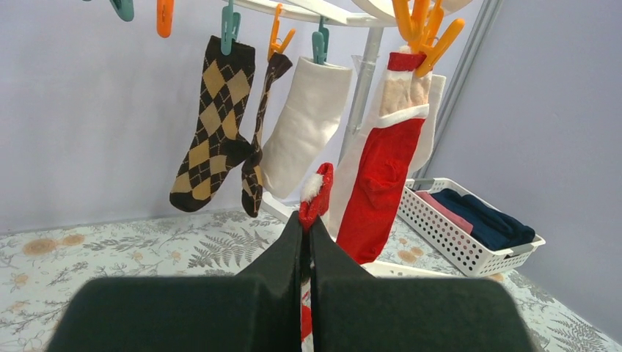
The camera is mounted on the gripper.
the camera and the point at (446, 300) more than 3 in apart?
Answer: No.
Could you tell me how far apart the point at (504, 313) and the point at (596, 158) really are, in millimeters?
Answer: Straight line: 848 mm.
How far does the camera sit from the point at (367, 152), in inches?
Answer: The point at (367, 152) sits about 12.6 in away.
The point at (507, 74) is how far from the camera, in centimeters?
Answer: Estimated at 78.4 cm.
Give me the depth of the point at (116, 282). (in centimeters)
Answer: About 3.4 cm from the camera.
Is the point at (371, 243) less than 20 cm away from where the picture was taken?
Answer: No.
